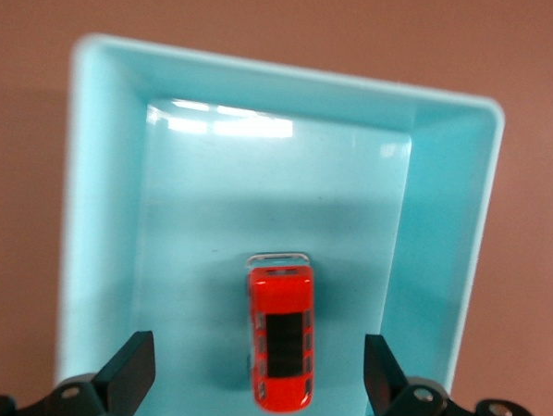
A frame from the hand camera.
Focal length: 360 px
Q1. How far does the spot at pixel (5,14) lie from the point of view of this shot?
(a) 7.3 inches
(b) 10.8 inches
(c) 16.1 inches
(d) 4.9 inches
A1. (b)

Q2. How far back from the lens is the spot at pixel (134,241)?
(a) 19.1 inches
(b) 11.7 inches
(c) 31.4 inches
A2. (b)

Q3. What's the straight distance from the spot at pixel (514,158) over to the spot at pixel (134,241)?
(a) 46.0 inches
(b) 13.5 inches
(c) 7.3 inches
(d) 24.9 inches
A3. (b)

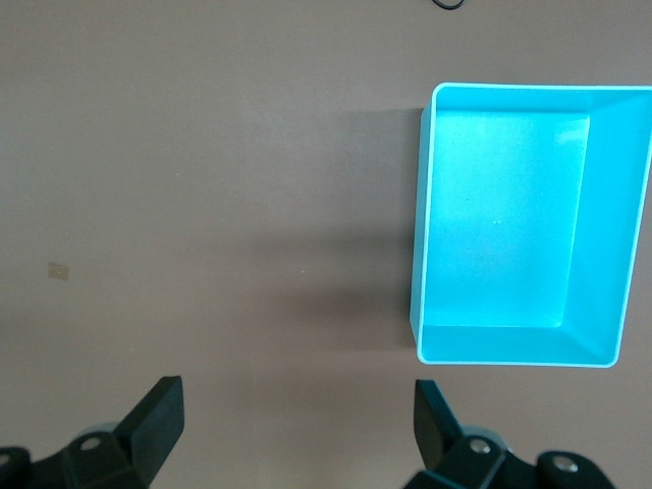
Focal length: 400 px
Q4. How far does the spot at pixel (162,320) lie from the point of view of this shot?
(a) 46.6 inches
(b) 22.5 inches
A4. (b)

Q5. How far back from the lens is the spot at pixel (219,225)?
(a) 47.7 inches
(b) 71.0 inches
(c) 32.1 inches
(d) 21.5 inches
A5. (d)

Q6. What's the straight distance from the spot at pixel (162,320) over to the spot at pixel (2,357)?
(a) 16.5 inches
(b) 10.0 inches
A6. (b)

